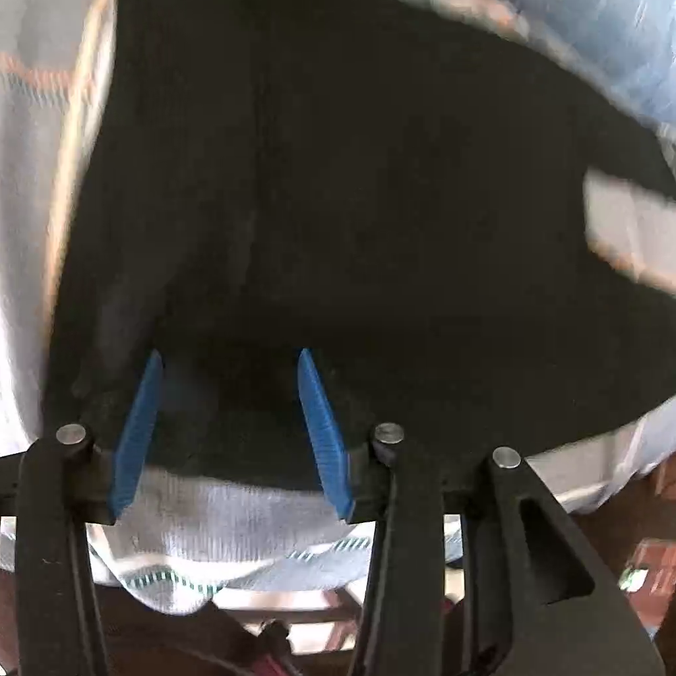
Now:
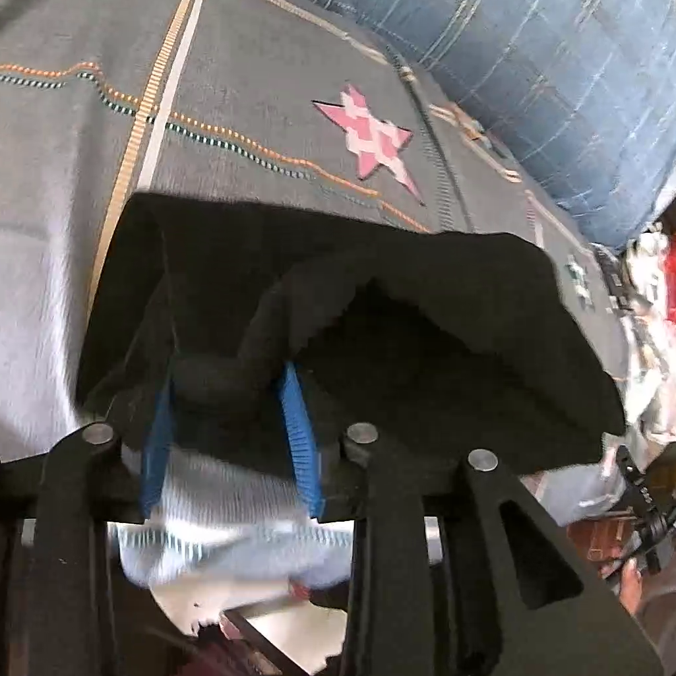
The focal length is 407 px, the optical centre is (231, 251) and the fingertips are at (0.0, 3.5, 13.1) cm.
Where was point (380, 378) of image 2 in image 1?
[417, 366]
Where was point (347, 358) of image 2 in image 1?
[378, 355]
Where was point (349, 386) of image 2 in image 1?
[379, 382]
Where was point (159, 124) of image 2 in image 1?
[97, 95]
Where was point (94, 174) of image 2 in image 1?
[29, 175]
